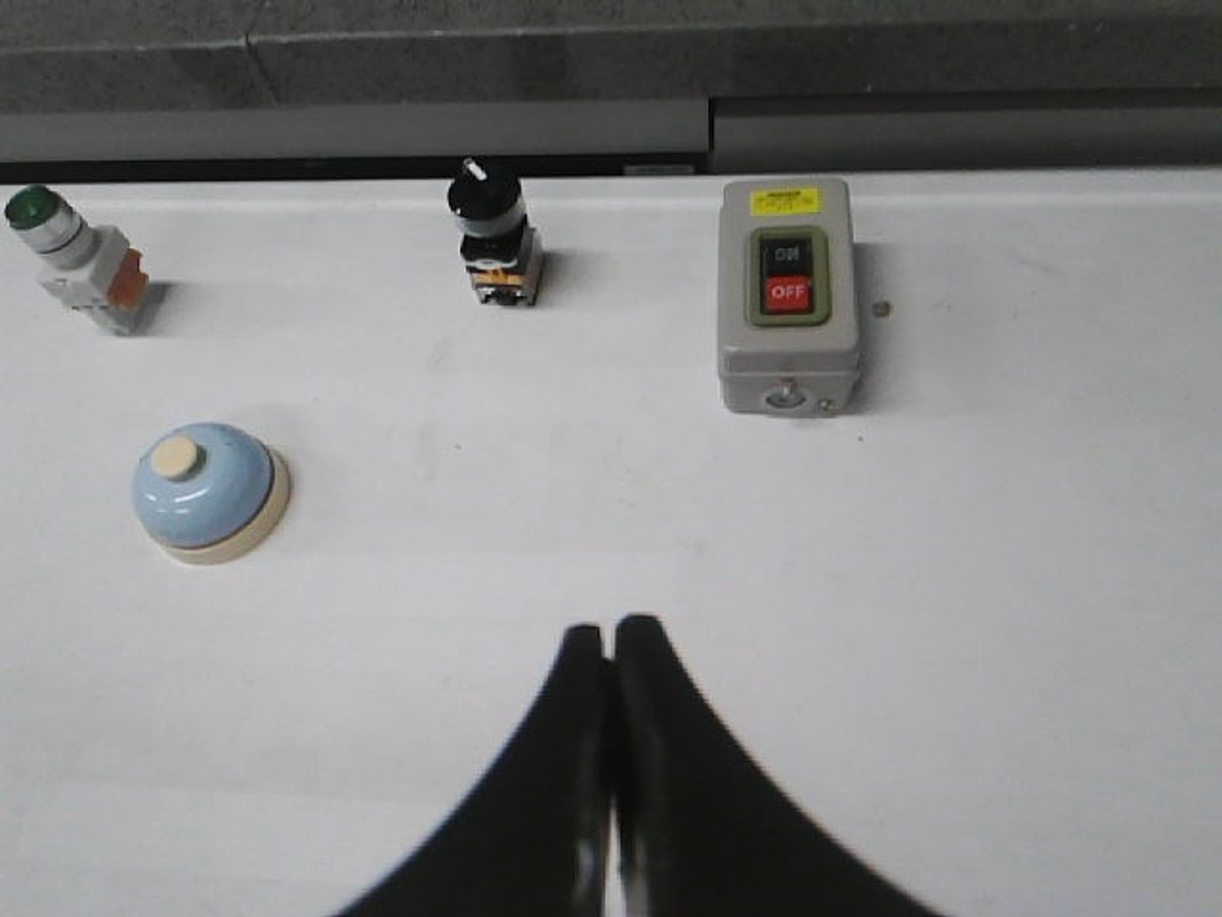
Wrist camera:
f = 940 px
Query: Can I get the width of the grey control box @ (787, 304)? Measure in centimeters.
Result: 5.6
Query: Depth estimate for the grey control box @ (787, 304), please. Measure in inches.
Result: 15.3
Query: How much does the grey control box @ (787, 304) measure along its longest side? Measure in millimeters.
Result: 108
